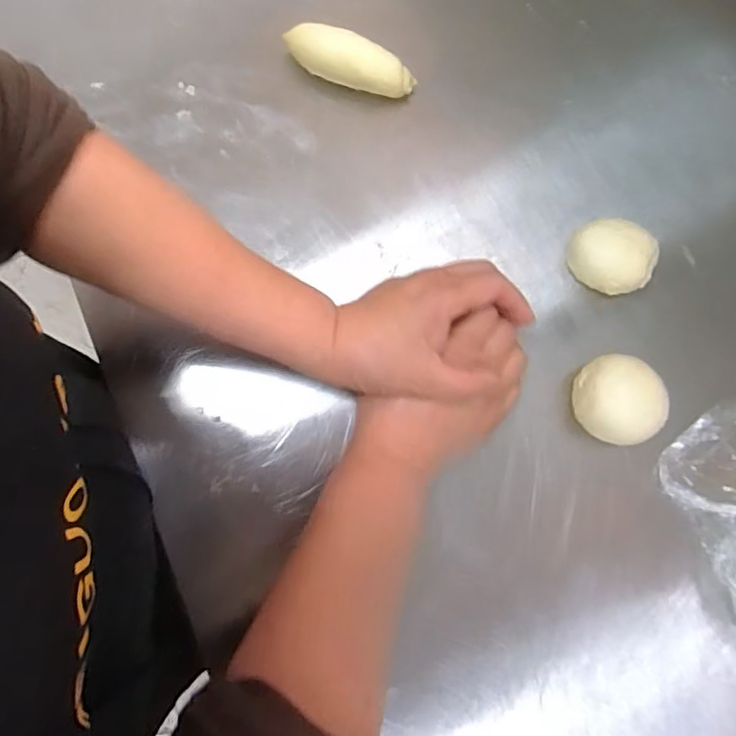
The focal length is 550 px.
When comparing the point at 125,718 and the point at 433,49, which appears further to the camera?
the point at 433,49

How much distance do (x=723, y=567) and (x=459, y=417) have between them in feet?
0.633

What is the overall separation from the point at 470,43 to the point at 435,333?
308 millimetres

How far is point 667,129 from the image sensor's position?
0.446 metres

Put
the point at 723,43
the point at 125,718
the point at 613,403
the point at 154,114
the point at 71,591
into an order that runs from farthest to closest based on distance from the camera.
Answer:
the point at 723,43
the point at 154,114
the point at 613,403
the point at 125,718
the point at 71,591

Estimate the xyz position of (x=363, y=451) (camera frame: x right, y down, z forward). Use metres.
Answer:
(-0.004, 0.045, 0.336)

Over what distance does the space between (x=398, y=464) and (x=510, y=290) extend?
0.126m

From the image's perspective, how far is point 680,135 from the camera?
1.452 ft

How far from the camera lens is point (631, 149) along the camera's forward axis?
0.439m

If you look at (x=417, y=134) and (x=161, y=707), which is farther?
(x=417, y=134)

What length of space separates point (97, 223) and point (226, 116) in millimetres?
213

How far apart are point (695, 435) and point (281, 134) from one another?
1.241ft

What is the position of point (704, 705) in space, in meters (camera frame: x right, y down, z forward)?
(0.198, 0.193, 0.369)

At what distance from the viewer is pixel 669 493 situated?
1.276 ft

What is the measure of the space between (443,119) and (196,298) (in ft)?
0.948

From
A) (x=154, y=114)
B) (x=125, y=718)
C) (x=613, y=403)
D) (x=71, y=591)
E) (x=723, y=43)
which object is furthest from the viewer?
(x=723, y=43)

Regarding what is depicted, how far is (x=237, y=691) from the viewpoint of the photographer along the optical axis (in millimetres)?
255

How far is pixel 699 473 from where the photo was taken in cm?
38.5

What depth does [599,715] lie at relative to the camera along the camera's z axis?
0.365 meters

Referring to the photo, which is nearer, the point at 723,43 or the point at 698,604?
the point at 698,604

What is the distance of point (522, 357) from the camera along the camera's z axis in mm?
364

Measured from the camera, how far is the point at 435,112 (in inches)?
17.76

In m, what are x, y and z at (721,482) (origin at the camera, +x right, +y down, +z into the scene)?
(0.230, 0.069, 0.382)
